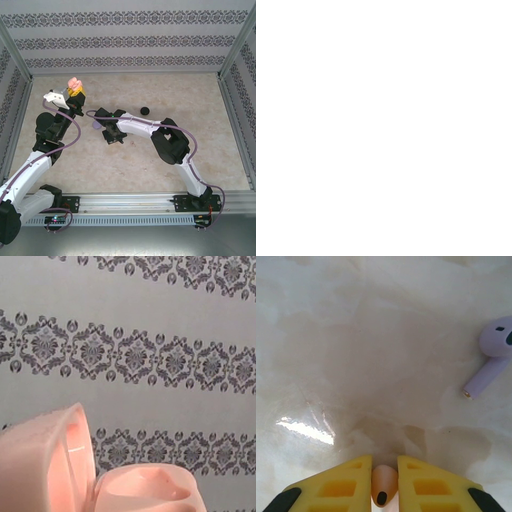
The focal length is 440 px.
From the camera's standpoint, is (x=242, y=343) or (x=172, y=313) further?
(x=242, y=343)

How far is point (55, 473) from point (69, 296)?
47.2 centimetres

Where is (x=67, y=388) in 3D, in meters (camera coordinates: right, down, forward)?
(-0.075, 0.005, 0.551)

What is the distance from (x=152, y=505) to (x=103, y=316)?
0.483 metres

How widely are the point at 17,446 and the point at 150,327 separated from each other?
1.693 ft

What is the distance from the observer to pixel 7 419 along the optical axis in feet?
1.746

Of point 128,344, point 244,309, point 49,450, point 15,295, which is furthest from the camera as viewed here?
point 244,309

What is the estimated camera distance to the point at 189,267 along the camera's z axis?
0.572 m

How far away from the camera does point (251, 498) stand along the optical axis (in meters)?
0.716

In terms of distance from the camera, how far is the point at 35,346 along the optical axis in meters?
0.524

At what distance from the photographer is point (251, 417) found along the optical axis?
675 millimetres

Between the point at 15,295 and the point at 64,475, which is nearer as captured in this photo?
the point at 64,475

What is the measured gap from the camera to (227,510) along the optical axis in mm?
702

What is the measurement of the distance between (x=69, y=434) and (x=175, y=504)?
24mm

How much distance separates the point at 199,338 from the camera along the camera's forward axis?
0.605 metres

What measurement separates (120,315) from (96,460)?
194 millimetres

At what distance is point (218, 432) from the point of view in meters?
0.657

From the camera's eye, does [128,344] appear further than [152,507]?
Yes

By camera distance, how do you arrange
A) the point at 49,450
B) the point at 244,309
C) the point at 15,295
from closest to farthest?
the point at 49,450, the point at 15,295, the point at 244,309

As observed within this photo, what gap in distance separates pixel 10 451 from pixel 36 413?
488 millimetres

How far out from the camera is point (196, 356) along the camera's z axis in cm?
60.9

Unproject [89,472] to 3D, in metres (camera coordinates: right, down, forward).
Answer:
(-0.008, 0.018, 0.091)

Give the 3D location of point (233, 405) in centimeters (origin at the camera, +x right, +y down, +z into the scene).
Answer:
(15.9, 3.3, 65.4)
